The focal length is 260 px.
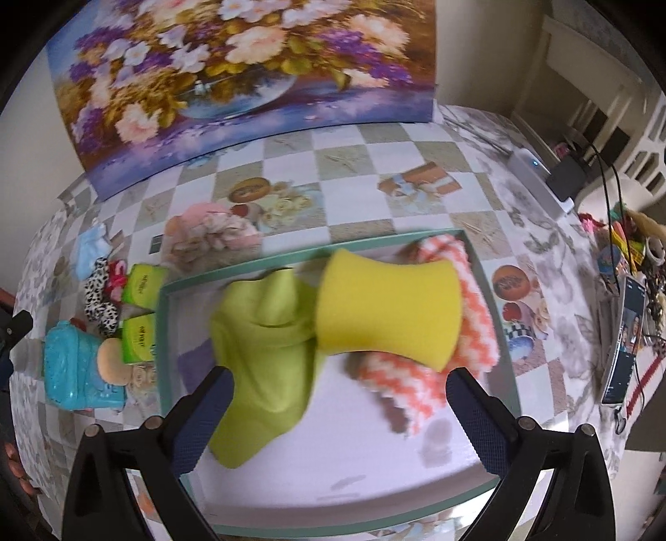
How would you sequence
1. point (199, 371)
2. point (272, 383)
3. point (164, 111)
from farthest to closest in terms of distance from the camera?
point (164, 111) > point (199, 371) > point (272, 383)

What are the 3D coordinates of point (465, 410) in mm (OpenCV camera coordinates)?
(50, 46, 84)

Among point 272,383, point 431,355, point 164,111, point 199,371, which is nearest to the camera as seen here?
point 431,355

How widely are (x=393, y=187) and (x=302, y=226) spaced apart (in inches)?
4.42

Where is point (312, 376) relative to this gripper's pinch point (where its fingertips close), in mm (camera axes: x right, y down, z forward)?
(-21, 28, 62)

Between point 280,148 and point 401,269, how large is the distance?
0.250 metres

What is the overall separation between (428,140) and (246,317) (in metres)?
0.323

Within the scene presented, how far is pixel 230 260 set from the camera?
0.243 m

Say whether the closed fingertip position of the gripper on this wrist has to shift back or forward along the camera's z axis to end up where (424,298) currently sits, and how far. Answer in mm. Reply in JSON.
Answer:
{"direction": "forward", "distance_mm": 31}

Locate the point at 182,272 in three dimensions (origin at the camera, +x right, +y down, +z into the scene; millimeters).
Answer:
(-169, -22, 242)

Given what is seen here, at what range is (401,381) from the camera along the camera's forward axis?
171mm

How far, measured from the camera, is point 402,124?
12.24 inches

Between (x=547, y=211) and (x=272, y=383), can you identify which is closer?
(x=272, y=383)

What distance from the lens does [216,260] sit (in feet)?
0.799

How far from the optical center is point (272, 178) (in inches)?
10.90

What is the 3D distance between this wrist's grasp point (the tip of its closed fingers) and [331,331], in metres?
0.044

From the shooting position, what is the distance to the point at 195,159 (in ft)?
1.002

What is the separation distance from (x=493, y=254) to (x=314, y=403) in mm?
233

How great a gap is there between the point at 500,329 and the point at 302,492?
216 mm

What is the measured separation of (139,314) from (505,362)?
37.4 cm

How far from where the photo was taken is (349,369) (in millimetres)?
201

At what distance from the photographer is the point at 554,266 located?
230mm

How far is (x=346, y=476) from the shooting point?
0.171 metres

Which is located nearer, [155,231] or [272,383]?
[272,383]

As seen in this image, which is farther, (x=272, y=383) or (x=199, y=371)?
(x=199, y=371)

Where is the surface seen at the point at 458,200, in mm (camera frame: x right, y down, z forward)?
(141, -108, 260)

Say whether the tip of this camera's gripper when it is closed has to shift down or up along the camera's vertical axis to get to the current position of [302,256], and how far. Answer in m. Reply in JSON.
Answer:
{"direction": "up", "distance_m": 0.068}
